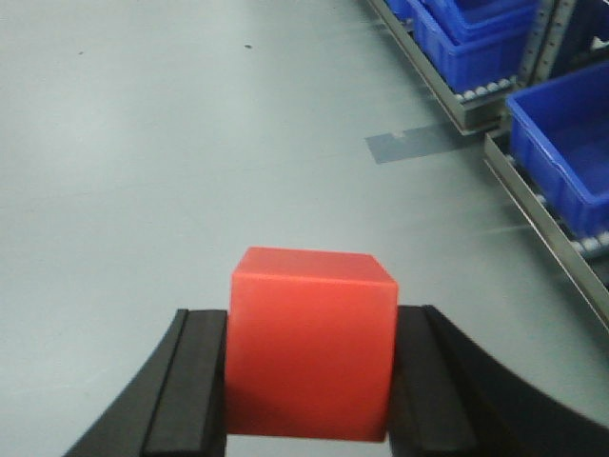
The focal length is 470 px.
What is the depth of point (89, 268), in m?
1.299
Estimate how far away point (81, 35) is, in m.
2.149
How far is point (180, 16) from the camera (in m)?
2.139
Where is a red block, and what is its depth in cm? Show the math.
Position in the image: (314, 313)
Edge pixels: (228, 339), (393, 349)
Apparent size = sqrt((393 - 228)**2 + (349 - 339)**2) = 165 px
Real size ~ 3.2 cm
Distance from the camera = focal length * real size / apparent size = 470 * 3.2 / 165 = 9.1 cm
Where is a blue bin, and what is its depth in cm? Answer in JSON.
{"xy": [548, 129], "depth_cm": 122.6}
